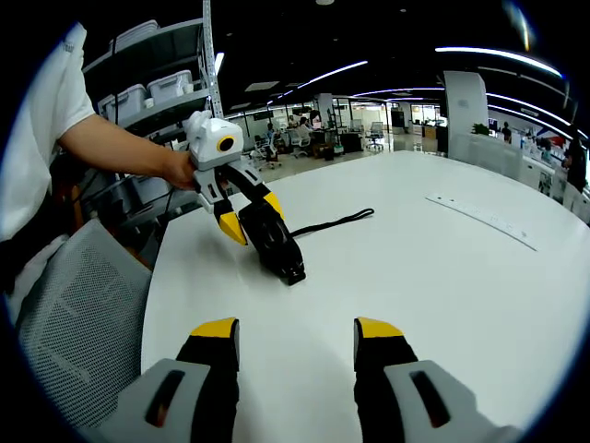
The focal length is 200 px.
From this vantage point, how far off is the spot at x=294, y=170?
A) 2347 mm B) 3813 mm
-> B
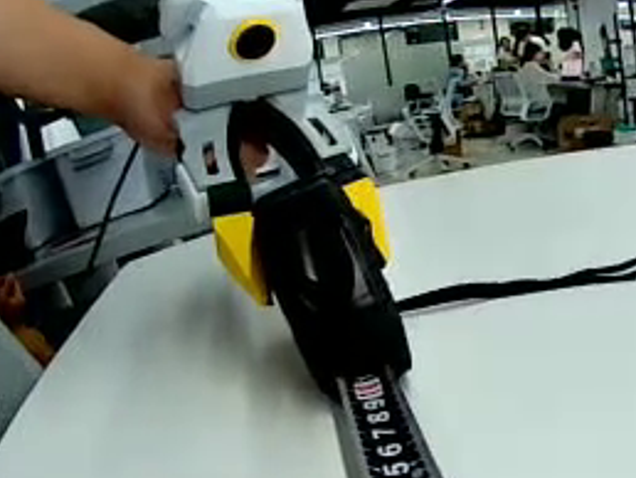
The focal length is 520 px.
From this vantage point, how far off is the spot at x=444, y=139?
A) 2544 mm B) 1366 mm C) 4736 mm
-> C
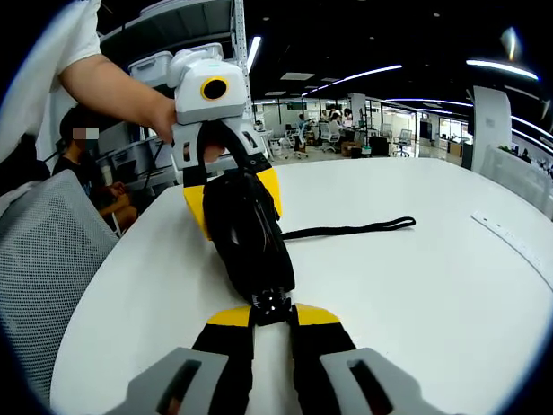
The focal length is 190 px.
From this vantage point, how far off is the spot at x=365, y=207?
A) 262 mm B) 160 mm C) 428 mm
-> A
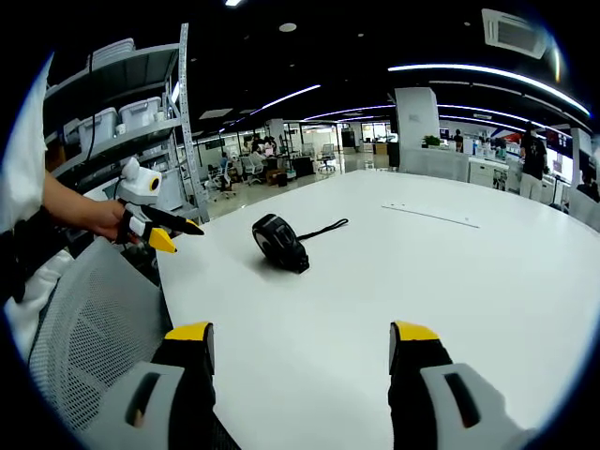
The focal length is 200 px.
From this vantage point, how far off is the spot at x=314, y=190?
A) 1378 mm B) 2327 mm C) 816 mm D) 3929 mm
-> C
